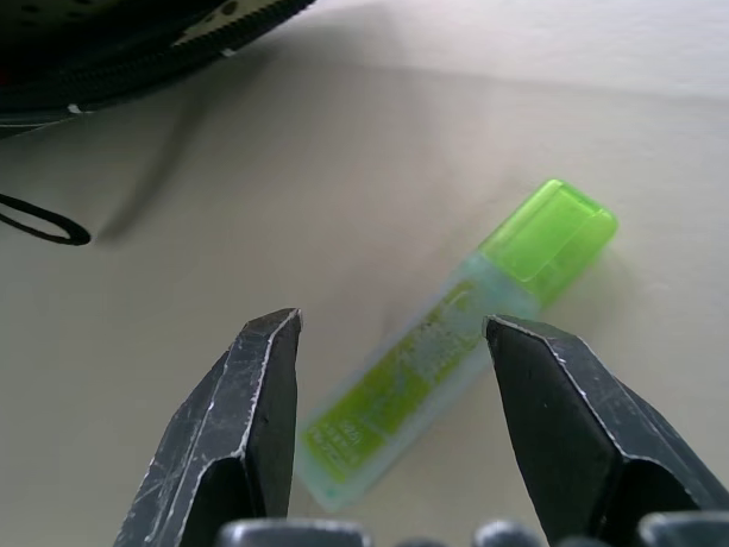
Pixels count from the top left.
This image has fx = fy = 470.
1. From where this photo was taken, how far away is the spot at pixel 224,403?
2.5 inches
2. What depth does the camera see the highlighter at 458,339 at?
4.9 inches
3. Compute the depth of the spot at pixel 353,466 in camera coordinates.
4.7 inches
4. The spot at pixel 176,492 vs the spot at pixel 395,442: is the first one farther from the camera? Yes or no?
No
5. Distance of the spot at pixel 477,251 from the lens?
5.2 inches
